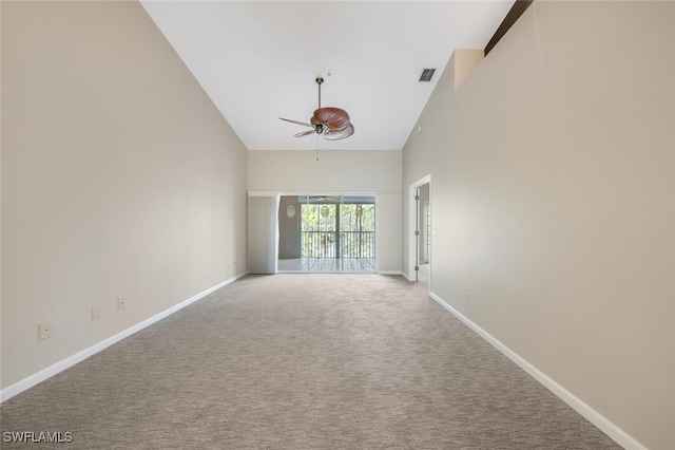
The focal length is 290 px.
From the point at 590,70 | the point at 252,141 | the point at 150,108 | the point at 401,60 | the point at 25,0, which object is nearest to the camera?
the point at 590,70

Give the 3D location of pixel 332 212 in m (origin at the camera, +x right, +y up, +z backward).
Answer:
(-0.14, 0.35, -8.42)

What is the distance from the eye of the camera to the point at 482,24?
3.44m

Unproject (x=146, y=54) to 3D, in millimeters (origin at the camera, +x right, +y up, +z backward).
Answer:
(-2228, 1983, -3396)

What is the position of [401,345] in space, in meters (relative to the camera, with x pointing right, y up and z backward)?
(0.61, -1.15, -2.77)

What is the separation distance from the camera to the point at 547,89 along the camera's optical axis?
211 centimetres

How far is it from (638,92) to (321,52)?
3.51 m

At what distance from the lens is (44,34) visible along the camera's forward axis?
220cm

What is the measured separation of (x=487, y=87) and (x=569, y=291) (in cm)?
213

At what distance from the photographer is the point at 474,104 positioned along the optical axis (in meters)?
3.29

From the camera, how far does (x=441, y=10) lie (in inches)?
129

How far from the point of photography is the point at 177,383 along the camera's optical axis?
2.09 meters

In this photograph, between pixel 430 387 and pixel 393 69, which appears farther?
pixel 393 69

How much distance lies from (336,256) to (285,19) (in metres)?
6.36

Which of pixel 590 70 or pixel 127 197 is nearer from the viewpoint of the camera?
pixel 590 70

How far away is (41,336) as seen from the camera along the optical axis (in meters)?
2.15

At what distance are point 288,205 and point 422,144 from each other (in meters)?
4.29

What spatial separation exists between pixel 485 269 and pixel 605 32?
2.08m

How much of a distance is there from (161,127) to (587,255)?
4426 millimetres

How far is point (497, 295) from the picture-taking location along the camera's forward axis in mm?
2807

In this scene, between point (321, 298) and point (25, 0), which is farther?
point (321, 298)

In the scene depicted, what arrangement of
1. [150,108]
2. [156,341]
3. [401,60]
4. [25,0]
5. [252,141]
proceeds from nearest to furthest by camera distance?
[25,0]
[156,341]
[150,108]
[401,60]
[252,141]

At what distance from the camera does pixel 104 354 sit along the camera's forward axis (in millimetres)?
2619
